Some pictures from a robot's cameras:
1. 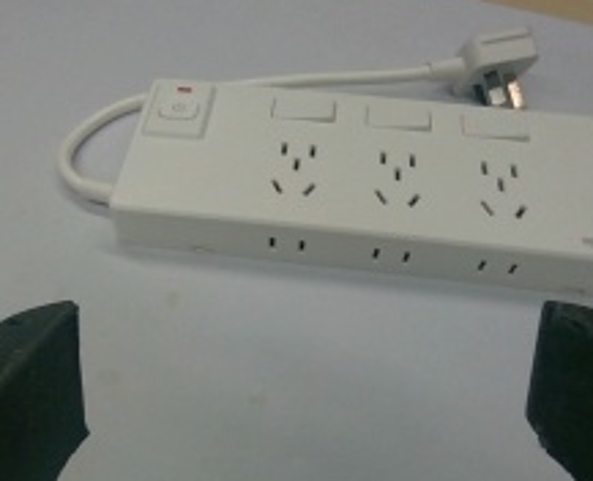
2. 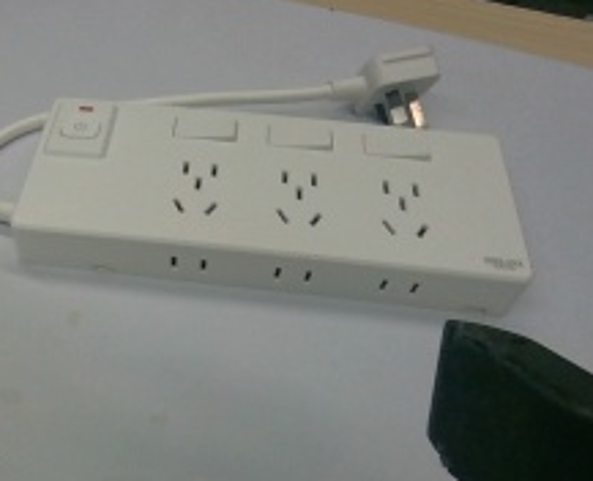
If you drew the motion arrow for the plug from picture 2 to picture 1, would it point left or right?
right
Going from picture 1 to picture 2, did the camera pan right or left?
right
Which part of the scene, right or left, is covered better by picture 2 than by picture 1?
right
